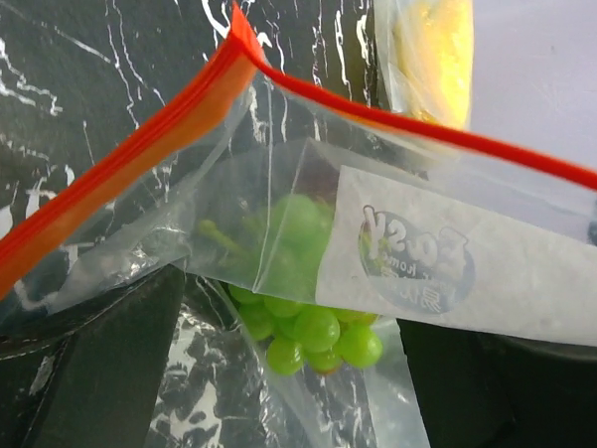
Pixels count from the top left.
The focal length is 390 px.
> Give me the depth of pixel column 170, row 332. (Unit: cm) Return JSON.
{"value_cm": 13.4}
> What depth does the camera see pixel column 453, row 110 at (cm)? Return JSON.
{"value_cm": 33.8}
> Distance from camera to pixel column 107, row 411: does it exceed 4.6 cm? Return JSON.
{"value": true}
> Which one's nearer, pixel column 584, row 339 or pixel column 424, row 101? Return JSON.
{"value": "pixel column 584, row 339"}
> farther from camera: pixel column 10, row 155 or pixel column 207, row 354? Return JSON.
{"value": "pixel column 207, row 354"}
